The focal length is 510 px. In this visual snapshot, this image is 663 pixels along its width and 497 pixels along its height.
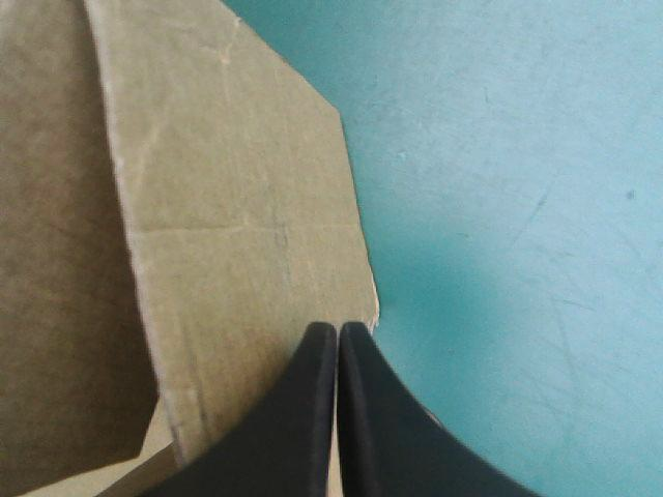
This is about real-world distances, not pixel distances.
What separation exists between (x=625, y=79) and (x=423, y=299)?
135 mm

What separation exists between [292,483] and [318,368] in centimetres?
3.4

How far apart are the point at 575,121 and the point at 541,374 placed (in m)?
0.117

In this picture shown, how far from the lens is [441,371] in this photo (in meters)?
0.247

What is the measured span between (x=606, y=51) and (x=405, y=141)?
97 mm

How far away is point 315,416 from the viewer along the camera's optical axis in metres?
0.079

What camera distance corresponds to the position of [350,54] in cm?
25.6

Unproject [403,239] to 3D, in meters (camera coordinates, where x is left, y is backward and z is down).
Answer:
(-0.036, -0.251, 0.007)

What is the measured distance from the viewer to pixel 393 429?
0.076m

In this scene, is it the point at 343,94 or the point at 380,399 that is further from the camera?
the point at 343,94

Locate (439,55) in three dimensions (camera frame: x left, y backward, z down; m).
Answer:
(-0.053, -0.248, -0.082)

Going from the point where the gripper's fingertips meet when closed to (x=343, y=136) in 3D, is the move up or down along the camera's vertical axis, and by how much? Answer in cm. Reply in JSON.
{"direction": "up", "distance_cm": 7.7}

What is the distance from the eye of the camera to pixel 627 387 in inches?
9.10

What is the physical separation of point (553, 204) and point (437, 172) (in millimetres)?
55

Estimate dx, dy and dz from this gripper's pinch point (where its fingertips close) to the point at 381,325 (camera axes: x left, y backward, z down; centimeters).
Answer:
(-2.4, -13.1, 1.8)

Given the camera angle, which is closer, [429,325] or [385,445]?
[385,445]

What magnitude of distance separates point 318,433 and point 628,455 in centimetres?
21.8

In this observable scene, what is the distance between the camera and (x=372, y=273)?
0.253 m

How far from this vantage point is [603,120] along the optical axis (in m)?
0.234

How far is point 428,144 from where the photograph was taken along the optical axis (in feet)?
0.817

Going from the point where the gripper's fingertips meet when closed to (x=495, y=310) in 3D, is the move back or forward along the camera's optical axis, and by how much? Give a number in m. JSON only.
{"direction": "forward", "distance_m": 0.120}

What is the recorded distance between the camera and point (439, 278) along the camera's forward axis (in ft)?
0.813

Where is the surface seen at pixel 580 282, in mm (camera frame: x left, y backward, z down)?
(-114, -236, 26)

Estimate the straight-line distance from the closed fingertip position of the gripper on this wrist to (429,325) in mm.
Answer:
136
